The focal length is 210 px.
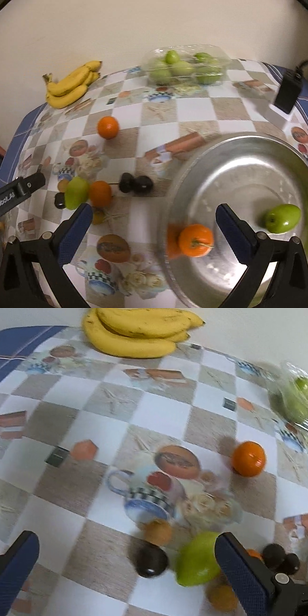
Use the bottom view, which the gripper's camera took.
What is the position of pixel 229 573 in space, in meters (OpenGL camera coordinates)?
(0.040, -0.055, -0.091)

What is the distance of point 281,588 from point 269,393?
1.189 feet

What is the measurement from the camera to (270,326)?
301mm

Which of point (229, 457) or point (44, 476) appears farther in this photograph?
point (229, 457)

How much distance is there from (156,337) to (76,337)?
7.08 inches

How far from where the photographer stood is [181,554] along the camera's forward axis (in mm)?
165

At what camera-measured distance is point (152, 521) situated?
0.185 metres

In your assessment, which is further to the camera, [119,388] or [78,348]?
[78,348]

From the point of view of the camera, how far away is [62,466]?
21.7cm

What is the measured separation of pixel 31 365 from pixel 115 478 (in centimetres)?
28.0

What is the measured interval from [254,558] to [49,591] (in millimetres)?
174

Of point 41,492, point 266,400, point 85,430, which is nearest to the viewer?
point 41,492

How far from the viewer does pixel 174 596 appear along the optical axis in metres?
0.166

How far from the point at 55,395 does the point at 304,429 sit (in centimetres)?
40.4

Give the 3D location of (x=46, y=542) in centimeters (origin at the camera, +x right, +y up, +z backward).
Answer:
(-10.2, -7.8, -17.4)

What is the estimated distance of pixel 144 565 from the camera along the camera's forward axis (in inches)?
6.25

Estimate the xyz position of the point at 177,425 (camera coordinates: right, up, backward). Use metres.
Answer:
(0.029, 0.046, -0.263)

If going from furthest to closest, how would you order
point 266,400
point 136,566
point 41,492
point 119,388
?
point 266,400 > point 119,388 > point 41,492 > point 136,566

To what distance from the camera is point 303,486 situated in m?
0.242

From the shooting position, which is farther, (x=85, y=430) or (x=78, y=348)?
(x=78, y=348)

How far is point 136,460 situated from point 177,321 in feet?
0.836

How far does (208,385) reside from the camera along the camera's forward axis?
12.33 inches

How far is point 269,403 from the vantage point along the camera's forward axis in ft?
1.041
